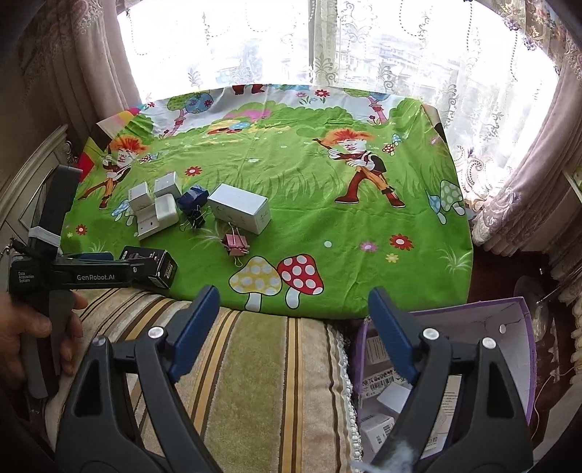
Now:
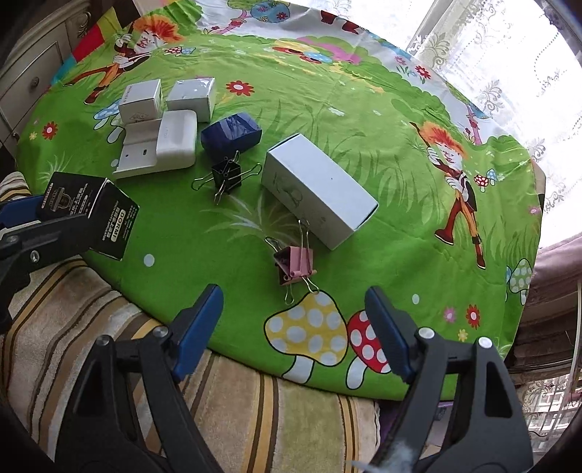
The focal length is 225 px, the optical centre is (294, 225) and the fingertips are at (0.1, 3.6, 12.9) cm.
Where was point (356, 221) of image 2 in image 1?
[253, 211]
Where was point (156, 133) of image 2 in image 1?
[154, 211]
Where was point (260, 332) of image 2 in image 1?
[227, 285]
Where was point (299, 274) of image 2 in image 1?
[235, 246]
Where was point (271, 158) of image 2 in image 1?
[210, 200]
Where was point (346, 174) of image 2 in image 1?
[251, 193]
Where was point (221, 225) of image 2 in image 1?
[199, 243]
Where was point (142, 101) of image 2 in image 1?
[140, 196]
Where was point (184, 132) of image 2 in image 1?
[169, 205]
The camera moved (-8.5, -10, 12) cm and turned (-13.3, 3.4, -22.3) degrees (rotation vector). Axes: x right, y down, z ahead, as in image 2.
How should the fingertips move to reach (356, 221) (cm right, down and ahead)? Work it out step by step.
In image 1: (253, 211)
Lens distortion: small
With the camera's turn undone = (253, 211) rotated by (13.3, -3.4, 22.3) degrees = (256, 139)
Parallax in x = 256 - 356 = -100 px
Pixels from centre = 256 - 294 = -38 px
Depth = (focal length * move right - pixels from centre * move ahead) / parallax = (225 * (-8.5) - (-38) * 12) / (-100) = (-1912.5 - (-456)) / (-100) = -1456.5 / (-100) = 14.6 cm
Right of the camera = (x - centre x) * depth / focal length = (356 - 294) * 14.6 / 225 = 4.0 cm
Down from the camera = (y - centre y) * depth / focal length = (221 - 225) * 14.6 / 225 = -0.3 cm
Offset = (right, down, depth) - fingertips = (4.0, -0.3, 14.6) - (0.1, 3.6, 12.9) = (3.9, -3.9, 1.7) cm
Between the fingers? no
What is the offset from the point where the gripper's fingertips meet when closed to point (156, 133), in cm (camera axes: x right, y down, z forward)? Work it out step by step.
In image 1: (154, 211)
Lens distortion: large, but it mostly cancels out here
With the camera's turn undone = (154, 211) rotated by (13.3, -3.4, 22.3) degrees = (152, 94)
Parallax in y = 94 - 133 = -39 px
Pixels from centre = 94 - 225 = -131 px
Depth = (focal length * move down - pixels from centre * move ahead) / parallax = (225 * (-10) - (-131) * 12) / (-39) = (-2250 - (-1572)) / (-39) = -678 / (-39) = 17.4 cm
Right of the camera ~ -13.4 cm
Down from the camera ~ -9.0 cm
Offset = (right, down, depth) - fingertips = (-13.4, -9.0, 17.4) - (0.1, 3.6, 12.9) = (-13.5, -12.6, 4.5) cm
Between the fingers? no
